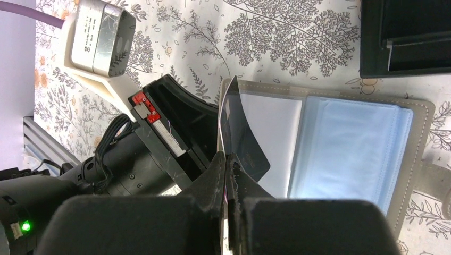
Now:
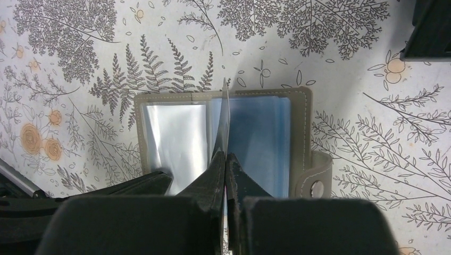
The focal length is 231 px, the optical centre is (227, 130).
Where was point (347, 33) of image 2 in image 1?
[325, 54]
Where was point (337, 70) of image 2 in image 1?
[320, 86]
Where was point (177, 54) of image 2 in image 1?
[197, 79]
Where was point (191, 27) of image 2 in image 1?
[205, 58]
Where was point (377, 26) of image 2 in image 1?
[351, 47]
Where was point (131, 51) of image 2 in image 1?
hidden
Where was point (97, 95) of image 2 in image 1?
hidden
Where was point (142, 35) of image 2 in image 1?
[171, 66]
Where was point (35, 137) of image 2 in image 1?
hidden
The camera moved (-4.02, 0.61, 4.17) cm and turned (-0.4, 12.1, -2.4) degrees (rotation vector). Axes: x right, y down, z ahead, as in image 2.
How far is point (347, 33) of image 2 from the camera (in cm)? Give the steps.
Match in image 1: (325, 54)
Lens distortion: small
Without the rotation = (325, 54) rotated by (0.4, -12.1, 2.4) degrees = (274, 60)
Parallax in x = 274 - 347 = -73 px
Pixels from centre = 274 - 227 = 47 px
Depth = (focal length * move right - pixels from centre * move ahead) / parallax = (231 * (-4.02) - 47 * 4.17) / (-73) = (-928.62 - 195.99) / (-73) = -1124.61 / (-73) = 15.4 cm
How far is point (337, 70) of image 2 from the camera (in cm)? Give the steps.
Match in image 1: (320, 86)
Lens distortion: small
Without the rotation = (320, 86) rotated by (0.4, -12.1, 2.4) degrees = (269, 90)
Parallax in x = 269 - 337 = -68 px
Pixels from centre = 269 - 227 = 42 px
Depth = (focal length * move right - pixels from centre * move ahead) / parallax = (231 * (-4.02) - 42 * 4.17) / (-68) = (-928.62 - 175.14) / (-68) = -1103.76 / (-68) = 16.2 cm
